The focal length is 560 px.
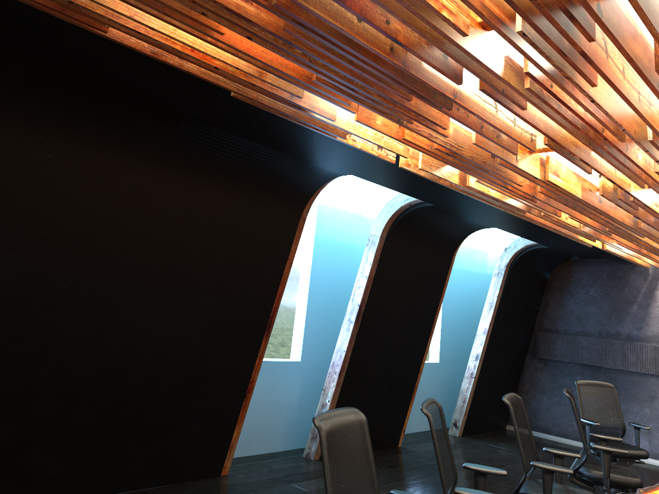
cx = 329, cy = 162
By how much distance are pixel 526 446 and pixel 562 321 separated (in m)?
5.97

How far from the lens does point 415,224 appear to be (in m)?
7.05

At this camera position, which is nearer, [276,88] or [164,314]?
[276,88]

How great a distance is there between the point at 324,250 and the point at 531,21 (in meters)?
5.94

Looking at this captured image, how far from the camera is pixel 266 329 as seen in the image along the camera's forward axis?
229 inches

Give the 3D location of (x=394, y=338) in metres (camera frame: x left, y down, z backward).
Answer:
(-0.84, 2.28, -7.31)

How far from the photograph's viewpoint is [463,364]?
10.1 meters

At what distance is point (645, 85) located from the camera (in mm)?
3033

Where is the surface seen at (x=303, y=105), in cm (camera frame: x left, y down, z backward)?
(16, -34, -339)

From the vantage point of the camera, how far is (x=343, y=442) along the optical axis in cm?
298

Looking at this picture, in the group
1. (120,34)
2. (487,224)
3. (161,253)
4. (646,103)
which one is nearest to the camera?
(120,34)

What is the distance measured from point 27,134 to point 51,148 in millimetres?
184

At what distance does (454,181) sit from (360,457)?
244cm

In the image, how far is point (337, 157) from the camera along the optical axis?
4.93 m

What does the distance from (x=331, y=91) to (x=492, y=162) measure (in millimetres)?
1763

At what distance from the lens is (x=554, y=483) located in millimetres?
4588

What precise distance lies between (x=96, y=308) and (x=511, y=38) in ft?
12.4

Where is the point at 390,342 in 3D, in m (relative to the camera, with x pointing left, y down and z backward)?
(-0.79, 2.32, -7.28)

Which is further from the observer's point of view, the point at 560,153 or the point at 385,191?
the point at 385,191

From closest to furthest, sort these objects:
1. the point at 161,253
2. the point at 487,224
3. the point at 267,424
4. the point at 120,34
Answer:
1. the point at 120,34
2. the point at 161,253
3. the point at 267,424
4. the point at 487,224

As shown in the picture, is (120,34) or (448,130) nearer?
(120,34)

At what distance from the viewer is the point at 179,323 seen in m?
5.05

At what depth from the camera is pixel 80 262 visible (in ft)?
14.3
